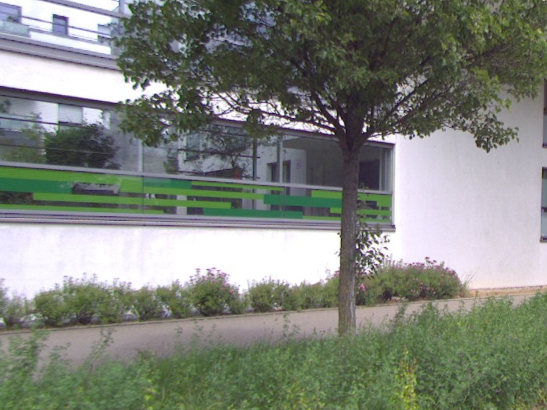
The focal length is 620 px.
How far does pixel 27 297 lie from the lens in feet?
36.8

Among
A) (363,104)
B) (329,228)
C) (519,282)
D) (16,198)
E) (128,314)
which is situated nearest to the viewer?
(363,104)

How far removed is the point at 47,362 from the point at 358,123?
4746mm

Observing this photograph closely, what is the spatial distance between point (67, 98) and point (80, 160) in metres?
2.93

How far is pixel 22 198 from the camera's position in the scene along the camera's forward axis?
37.1 ft

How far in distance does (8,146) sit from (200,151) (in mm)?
3783

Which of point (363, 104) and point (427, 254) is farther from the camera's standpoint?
point (427, 254)

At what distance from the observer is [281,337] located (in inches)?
323

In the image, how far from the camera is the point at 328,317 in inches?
447

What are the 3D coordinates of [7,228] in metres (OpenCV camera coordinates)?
(-4.20, 0.39, 11.13)

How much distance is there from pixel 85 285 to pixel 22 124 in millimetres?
2757

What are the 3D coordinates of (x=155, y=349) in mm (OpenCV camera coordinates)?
(-1507, 1849, 8581)

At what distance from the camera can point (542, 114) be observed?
60.3 ft

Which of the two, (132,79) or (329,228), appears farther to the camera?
(329,228)

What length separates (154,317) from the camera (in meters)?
10.8

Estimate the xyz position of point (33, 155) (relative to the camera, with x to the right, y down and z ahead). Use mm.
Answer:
(-3900, -761, 11445)

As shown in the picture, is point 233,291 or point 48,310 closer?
point 48,310

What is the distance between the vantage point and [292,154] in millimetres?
19358

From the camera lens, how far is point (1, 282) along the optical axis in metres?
11.1

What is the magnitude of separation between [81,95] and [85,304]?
367cm

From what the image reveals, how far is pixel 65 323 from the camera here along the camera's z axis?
1028cm

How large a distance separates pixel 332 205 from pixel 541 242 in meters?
7.88

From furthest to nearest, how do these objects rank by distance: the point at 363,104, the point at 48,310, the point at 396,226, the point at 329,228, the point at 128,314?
the point at 396,226 > the point at 329,228 > the point at 128,314 > the point at 48,310 > the point at 363,104
